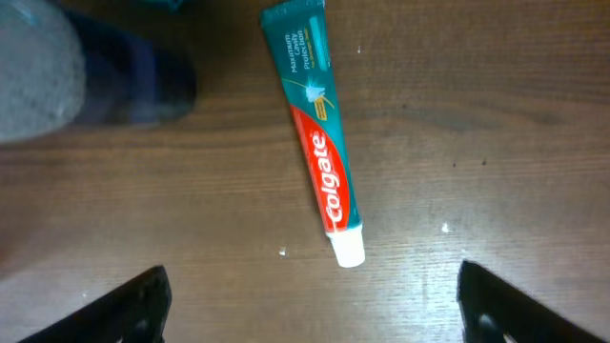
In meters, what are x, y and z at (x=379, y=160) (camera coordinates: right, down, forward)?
(0.045, -0.006, 0.181)

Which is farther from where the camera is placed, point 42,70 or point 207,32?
point 207,32

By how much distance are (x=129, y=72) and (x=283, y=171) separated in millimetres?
97

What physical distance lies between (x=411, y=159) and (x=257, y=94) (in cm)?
9.6

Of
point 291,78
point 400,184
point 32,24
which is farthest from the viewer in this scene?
point 400,184

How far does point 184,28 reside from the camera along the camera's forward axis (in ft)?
0.551

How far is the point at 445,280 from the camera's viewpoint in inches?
7.70

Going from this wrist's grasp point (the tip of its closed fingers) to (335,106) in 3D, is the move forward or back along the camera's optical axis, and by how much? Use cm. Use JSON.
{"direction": "forward", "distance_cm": 6.7}

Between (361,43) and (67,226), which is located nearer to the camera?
(361,43)

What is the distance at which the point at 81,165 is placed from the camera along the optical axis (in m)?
0.183

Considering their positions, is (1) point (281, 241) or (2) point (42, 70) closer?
(2) point (42, 70)

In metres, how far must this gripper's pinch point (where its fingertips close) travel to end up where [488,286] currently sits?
0.050

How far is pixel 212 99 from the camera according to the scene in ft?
0.574

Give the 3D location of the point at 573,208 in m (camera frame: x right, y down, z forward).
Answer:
(0.164, 0.023, 0.185)

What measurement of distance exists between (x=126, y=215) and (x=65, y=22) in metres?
0.136

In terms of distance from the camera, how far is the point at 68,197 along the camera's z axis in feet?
0.615

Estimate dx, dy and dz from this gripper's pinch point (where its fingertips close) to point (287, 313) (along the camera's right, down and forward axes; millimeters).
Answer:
(-10, 59, 106)

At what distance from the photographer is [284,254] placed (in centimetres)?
19.3

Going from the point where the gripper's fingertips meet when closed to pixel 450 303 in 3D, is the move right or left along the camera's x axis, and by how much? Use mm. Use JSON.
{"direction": "right", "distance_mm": 43}

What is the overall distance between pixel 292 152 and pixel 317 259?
69 millimetres

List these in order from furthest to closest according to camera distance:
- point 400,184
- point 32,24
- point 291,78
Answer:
point 400,184 → point 291,78 → point 32,24

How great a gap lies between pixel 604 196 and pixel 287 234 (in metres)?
0.192

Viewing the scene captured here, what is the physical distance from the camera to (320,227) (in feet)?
0.621

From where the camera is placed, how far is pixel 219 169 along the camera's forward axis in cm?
18.3

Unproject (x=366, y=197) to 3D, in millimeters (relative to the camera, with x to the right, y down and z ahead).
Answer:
(38, 16, 186)

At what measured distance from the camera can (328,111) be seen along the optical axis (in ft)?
0.521

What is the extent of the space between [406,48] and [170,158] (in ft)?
0.487
